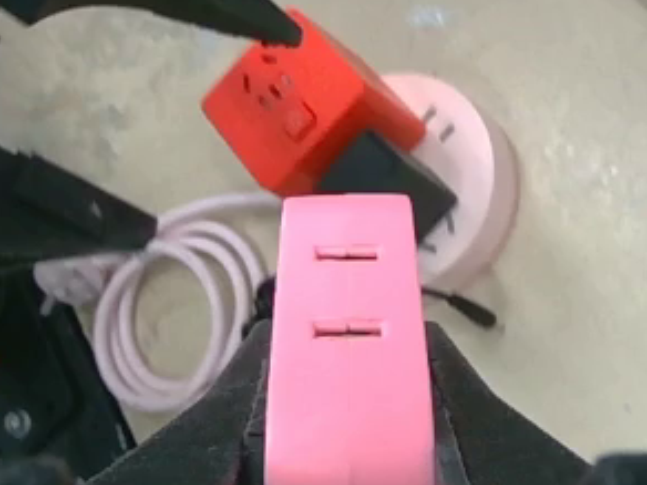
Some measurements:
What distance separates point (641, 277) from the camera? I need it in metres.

about 0.387 metres

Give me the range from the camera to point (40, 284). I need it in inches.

about 20.6 inches

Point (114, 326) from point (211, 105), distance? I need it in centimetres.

about 16.4 centimetres

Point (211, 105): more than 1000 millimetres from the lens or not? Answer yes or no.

no

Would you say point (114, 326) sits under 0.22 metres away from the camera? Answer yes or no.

no

